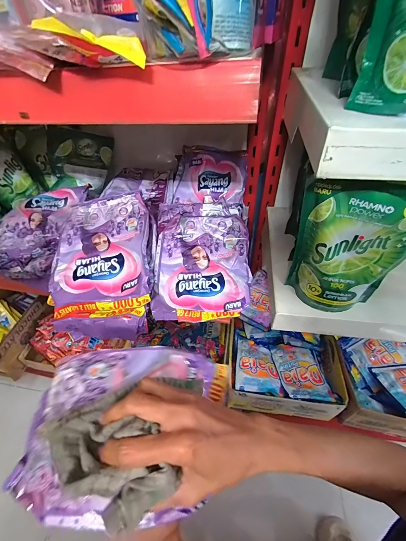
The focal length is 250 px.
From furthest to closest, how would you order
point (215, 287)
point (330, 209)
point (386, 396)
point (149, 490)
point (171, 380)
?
point (386, 396), point (215, 287), point (330, 209), point (171, 380), point (149, 490)

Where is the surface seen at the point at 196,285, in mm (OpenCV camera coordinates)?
(-10, 22, 374)

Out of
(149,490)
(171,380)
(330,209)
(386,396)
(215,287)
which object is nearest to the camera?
(149,490)

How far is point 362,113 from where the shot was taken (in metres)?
0.220

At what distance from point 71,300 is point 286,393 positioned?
0.441 metres

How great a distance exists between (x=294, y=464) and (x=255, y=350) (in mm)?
377

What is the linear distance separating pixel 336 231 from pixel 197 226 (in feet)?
0.654

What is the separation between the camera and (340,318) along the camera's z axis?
37.1 cm

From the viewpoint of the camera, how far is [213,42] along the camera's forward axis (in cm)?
17.6

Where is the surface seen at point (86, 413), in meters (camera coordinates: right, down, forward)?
(-0.106, 0.130, 0.223)

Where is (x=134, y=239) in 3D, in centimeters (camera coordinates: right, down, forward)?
(-10.8, -4.9, 38.9)

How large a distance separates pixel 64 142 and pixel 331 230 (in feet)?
1.704

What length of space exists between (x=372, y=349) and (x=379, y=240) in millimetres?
369

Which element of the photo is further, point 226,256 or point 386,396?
point 386,396

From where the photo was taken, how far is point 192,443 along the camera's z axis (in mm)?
179

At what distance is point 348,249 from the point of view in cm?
31.6

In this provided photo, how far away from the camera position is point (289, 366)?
1.855 feet

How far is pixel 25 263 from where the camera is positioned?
0.426 metres

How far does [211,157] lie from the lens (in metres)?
0.490

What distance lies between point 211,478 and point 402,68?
35.3 centimetres

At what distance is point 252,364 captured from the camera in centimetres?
54.2

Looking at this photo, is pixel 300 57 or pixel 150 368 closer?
pixel 150 368

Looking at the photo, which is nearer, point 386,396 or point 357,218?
point 357,218
